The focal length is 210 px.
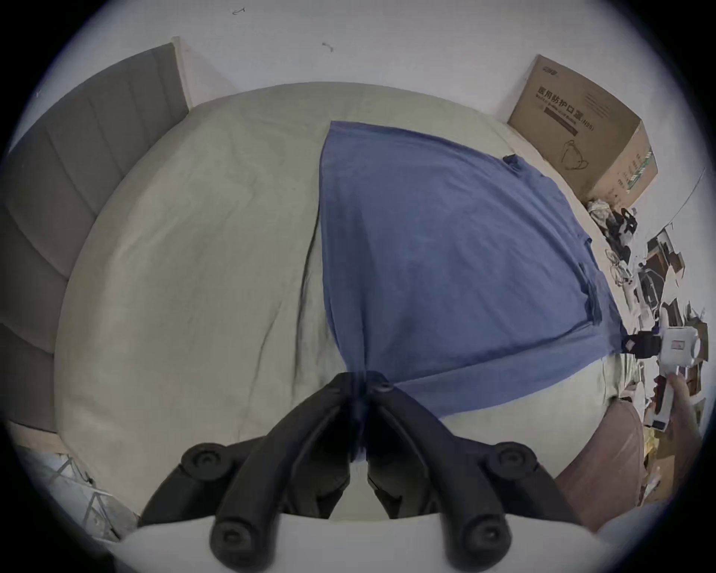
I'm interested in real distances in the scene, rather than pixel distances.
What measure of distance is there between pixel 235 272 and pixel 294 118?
1.288 ft

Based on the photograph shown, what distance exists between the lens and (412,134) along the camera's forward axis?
0.339 metres

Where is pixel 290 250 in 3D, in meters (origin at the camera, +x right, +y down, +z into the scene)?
(-0.067, -0.037, 0.201)

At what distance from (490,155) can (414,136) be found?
197mm

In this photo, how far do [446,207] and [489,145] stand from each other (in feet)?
1.312

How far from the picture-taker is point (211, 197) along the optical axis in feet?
0.747

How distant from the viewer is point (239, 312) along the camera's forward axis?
169 mm

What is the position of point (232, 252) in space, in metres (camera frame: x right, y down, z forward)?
(-0.130, -0.037, 0.194)

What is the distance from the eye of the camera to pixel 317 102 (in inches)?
16.18

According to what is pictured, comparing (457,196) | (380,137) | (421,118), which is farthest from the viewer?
(421,118)

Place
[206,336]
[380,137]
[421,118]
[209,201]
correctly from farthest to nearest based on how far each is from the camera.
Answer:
[421,118] → [380,137] → [209,201] → [206,336]

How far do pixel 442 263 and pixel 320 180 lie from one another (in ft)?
0.604

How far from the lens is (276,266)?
0.192 meters

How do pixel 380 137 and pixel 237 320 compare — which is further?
pixel 380 137

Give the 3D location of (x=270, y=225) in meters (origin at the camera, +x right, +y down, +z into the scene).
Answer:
(-0.095, -0.067, 0.213)

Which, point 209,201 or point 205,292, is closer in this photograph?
point 205,292

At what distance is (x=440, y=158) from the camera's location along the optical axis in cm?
31.4

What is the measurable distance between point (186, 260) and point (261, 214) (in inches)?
4.01

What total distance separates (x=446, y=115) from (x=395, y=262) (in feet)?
2.052

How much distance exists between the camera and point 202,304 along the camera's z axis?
16.7cm

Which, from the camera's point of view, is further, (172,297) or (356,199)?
(356,199)

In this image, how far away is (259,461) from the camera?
43mm

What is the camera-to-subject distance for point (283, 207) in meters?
0.226
